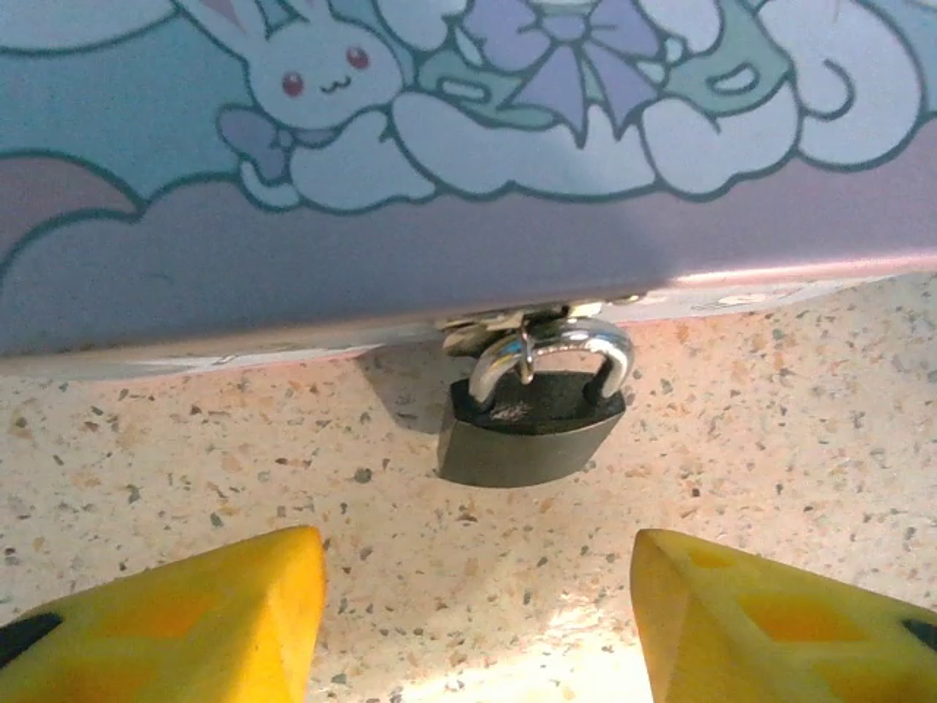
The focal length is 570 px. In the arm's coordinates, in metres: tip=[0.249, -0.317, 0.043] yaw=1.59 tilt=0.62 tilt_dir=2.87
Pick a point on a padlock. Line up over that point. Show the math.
Padlock: at (521, 425)
Where the gripper would land: (447, 525)
Offset right in the image ~ 0.007 m
Offset up in the image ~ 0.022 m
Image right, in the arm's axes = (cos(yaw), sin(yaw)) = (cos(1.59), sin(1.59)) = (-0.019, 1.000)
Image up, in the arm's axes = (-sin(yaw), cos(yaw)) = (-1.000, -0.019)
Move = offset right * image right + offset up * image up = 0.007 * (-0.019, 1.000) + 0.022 * (-1.000, -0.019) = (-0.022, 0.007) m
New position = tip + move = (0.249, -0.317) + (-0.022, 0.007) = (0.227, -0.310) m
Length of the move = sqrt((-0.022)**2 + 0.007**2) = 0.023 m
Lined up before the move (within 0.02 m)? 0.023 >= 0.02, so no
